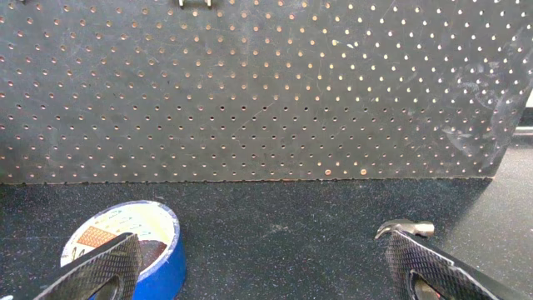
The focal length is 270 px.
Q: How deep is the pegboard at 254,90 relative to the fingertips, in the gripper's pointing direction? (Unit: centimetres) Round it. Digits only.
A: 24
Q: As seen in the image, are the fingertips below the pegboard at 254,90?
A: yes
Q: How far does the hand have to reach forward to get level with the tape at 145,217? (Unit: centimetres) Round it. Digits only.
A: 13
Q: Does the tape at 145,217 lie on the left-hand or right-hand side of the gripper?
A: left
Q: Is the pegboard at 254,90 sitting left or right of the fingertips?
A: left
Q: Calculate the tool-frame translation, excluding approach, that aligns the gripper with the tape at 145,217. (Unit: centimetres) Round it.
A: 12 to the left, then 11 down
